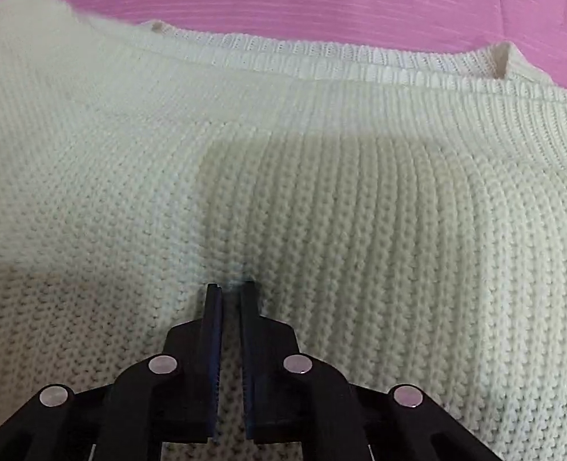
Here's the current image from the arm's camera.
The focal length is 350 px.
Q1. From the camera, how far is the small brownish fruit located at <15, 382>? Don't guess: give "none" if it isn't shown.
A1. none

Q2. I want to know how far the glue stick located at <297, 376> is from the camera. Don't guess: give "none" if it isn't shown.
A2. none

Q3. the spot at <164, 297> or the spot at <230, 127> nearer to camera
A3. The spot at <164, 297> is the nearer one.

